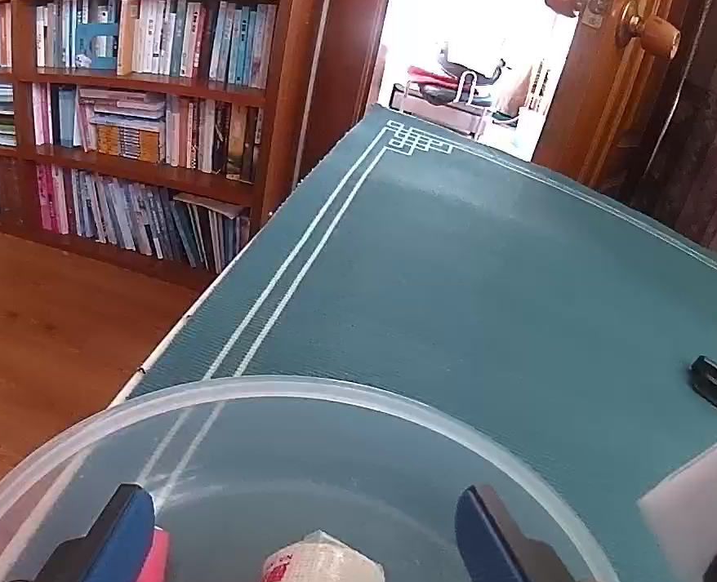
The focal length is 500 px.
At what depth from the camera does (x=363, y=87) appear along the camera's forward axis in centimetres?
120.2

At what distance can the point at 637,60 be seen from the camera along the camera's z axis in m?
0.619

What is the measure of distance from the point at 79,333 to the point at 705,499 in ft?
4.251

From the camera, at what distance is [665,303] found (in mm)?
376

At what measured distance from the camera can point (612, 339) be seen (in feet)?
1.017

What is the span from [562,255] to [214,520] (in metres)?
0.333

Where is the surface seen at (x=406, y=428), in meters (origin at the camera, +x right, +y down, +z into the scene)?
(0.018, 0.049, 0.177)

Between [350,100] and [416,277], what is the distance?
1.036 m

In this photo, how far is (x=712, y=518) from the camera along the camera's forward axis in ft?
0.358

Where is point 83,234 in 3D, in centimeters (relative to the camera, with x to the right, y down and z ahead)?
(-84.8, -20.0, 139.7)

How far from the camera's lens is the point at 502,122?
2969 mm

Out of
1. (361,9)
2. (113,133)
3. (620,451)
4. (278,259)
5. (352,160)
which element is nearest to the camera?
(620,451)

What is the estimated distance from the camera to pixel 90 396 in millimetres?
986

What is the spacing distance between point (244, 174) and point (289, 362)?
106.8 cm

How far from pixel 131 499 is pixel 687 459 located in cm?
28.9

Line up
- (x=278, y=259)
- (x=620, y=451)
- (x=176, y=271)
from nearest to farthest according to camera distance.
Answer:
1. (x=620, y=451)
2. (x=278, y=259)
3. (x=176, y=271)

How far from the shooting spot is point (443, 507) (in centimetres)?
17.1

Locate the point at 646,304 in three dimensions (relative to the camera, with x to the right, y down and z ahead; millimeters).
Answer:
(236, 4, 363)

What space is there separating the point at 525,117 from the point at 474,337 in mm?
3051

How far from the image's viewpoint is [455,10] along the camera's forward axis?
8.505 feet

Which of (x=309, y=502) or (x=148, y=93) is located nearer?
(x=309, y=502)

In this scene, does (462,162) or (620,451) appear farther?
(462,162)

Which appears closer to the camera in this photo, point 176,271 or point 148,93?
point 148,93
